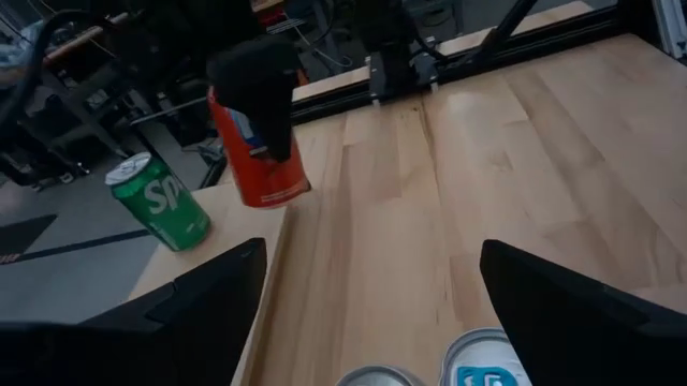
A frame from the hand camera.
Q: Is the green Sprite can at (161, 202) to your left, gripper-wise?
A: yes
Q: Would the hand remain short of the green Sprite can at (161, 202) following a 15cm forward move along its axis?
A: yes
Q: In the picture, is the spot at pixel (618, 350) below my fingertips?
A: yes
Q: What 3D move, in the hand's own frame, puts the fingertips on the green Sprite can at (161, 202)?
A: left: 22.2cm, down: 8.5cm, forward: 27.2cm
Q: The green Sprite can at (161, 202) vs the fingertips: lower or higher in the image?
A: higher
